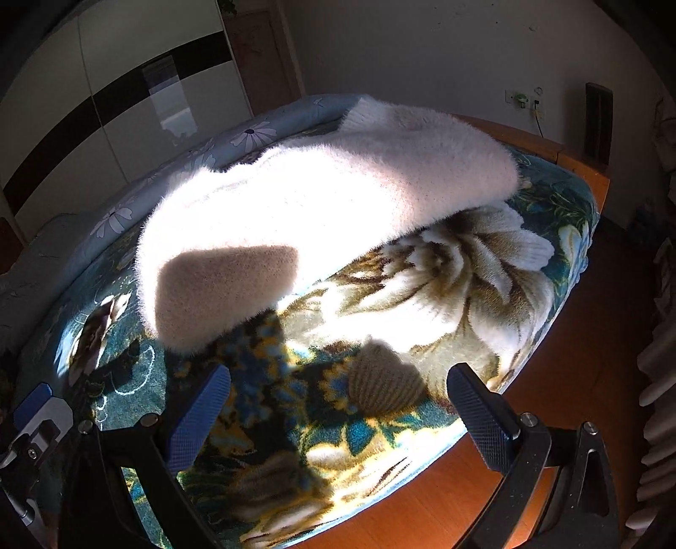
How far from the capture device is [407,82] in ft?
4.849

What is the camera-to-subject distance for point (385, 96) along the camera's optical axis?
176.0 cm

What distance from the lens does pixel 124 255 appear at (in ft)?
1.285

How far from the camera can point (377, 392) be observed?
14.0cm

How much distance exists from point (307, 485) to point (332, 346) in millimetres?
90

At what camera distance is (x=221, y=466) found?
0.387 feet

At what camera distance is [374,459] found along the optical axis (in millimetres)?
119

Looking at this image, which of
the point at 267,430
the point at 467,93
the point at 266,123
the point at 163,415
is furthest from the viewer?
the point at 467,93

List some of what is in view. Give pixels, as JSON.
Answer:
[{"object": "wall socket", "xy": [522, 98]}]

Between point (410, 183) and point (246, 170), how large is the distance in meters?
0.160

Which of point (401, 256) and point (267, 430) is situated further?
point (401, 256)

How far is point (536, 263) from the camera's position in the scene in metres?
0.173

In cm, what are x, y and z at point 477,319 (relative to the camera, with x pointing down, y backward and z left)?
(2.1, -15.5, -9.5)

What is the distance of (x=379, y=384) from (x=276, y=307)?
0.097 meters

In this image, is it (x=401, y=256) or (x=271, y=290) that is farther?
(x=401, y=256)

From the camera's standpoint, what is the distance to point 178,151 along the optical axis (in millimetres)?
1392

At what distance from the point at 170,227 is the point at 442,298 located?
0.205m

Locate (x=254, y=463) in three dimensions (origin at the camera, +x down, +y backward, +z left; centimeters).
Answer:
(10.1, -11.9, 4.7)
